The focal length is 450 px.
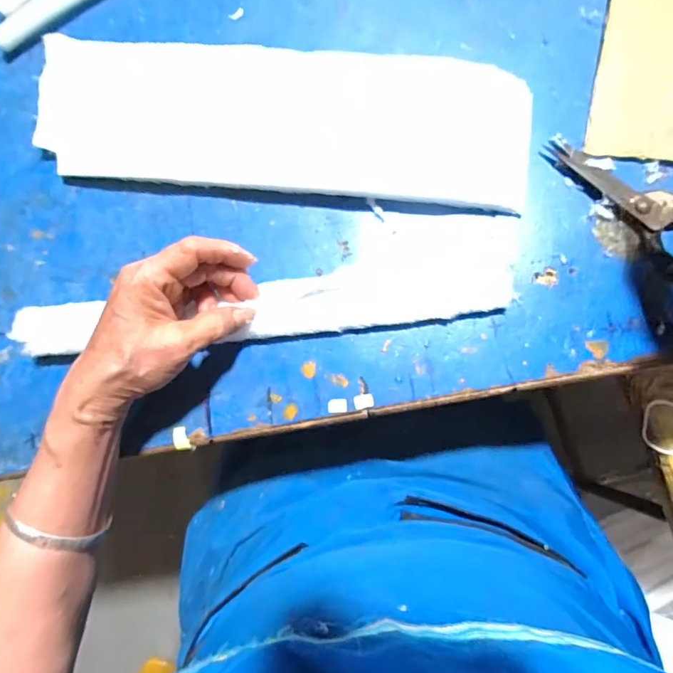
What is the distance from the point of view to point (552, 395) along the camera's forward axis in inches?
34.72

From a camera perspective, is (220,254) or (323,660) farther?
(220,254)

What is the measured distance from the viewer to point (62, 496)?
10.19 inches

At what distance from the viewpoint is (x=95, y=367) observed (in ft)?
0.832

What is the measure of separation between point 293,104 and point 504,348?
0.777 ft

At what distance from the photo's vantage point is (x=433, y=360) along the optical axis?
1.020 feet

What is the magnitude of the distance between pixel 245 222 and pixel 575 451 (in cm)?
81.4

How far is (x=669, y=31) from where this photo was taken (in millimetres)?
322

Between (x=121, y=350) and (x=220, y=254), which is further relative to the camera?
(x=220, y=254)

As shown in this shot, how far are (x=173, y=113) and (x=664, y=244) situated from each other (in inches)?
14.36

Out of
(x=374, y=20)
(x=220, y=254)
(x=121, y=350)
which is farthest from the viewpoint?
(x=374, y=20)

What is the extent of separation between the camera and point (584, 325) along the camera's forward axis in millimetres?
304

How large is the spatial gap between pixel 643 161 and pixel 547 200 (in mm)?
69

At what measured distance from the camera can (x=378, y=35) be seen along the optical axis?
0.345 meters

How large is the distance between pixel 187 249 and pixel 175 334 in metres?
0.051

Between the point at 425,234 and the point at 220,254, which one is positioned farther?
the point at 425,234

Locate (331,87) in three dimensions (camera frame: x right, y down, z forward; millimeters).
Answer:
(-4, -186, 335)

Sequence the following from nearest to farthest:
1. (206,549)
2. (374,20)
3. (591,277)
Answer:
1. (591,277)
2. (374,20)
3. (206,549)

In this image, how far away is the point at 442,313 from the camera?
12.09 inches

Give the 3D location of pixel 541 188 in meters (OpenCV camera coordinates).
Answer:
(0.146, -0.105, 0.318)

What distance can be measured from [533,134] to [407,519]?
295 mm

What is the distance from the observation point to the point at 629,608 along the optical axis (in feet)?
1.086

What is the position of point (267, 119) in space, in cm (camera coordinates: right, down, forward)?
(-5.2, -16.3, 33.8)
